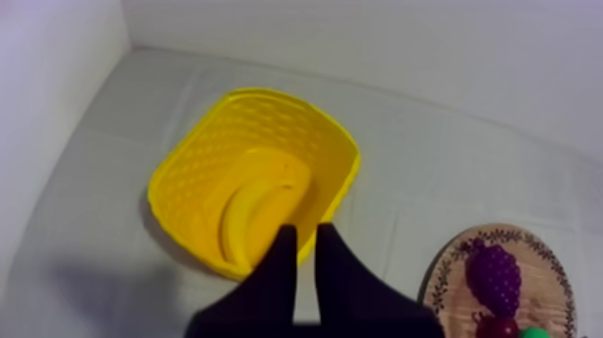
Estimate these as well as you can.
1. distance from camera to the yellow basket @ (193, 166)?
43.1 centimetres
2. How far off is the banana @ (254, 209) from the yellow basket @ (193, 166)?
10.8 centimetres
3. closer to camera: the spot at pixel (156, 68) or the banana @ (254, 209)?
the banana @ (254, 209)
